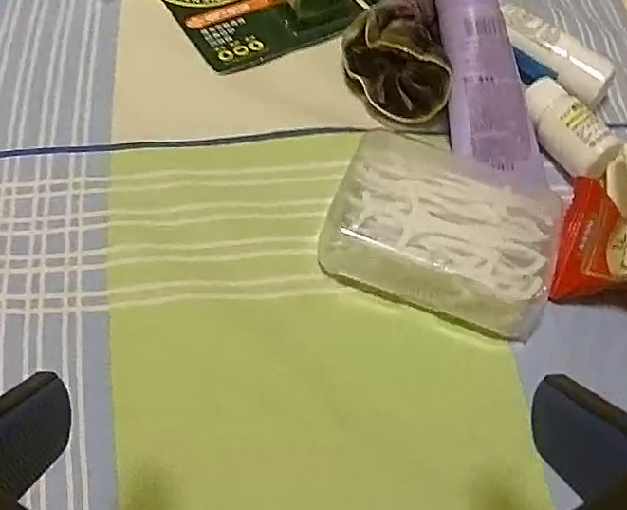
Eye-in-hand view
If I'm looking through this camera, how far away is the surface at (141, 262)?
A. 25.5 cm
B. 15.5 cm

A

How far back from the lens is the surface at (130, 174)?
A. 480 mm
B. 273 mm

B

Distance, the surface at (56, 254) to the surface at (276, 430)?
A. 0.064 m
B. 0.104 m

B

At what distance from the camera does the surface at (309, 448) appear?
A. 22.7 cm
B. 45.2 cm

A

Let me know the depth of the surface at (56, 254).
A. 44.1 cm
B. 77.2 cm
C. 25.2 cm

C

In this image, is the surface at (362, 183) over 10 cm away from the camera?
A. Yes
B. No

A

